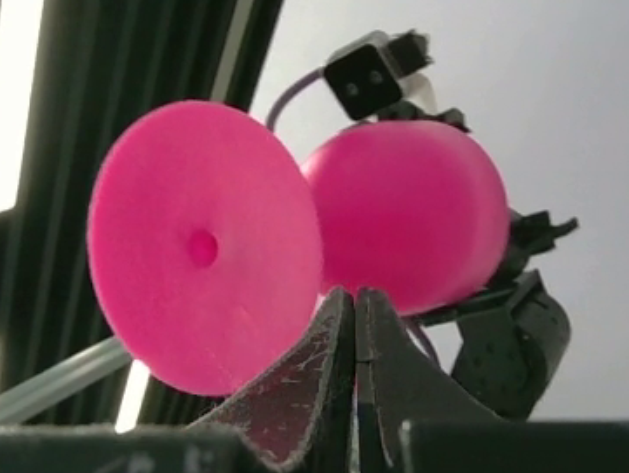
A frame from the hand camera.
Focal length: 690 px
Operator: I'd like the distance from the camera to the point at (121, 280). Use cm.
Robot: 18.2 centimetres
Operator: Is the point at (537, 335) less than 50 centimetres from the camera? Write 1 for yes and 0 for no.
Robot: 1
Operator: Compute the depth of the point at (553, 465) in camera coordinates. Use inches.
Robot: 1.3 inches
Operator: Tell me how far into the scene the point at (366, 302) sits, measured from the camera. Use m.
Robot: 0.131 metres
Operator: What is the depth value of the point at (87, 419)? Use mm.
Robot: 3217 millimetres
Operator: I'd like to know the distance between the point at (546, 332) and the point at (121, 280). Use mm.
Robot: 317 millimetres
